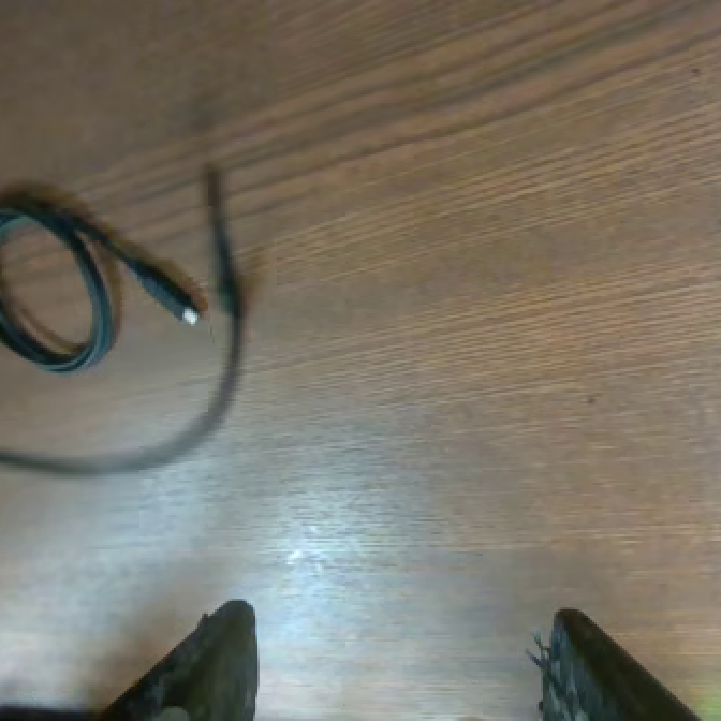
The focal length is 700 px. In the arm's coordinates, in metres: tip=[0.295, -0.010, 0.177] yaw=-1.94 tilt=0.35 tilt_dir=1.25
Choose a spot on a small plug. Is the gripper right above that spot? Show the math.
Small plug: pixel (159, 286)
Spot straight below the gripper: (589, 275)
Offset right in the image ≈ -0.190 m
Offset up in the image ≈ -0.024 m
Image right, in the arm's axes = (cos(yaw), sin(yaw)) = (cos(-1.94), sin(-1.94)) = (-0.361, -0.933)
Image up, in the arm's axes = (-sin(yaw), cos(yaw)) = (0.933, -0.361)
Move = offset right * image right + offset up * image up = -0.190 * (-0.361, -0.933) + (-0.024) * (0.933, -0.361) = (0.046, 0.186) m
Target = tip + move = (0.295, -0.010) + (0.046, 0.186) = (0.341, 0.176) m
Length of the move = sqrt(0.046^2 + 0.186^2) = 0.192 m
Lined up (within 0.02 m)? 0.192 >= 0.02, so no
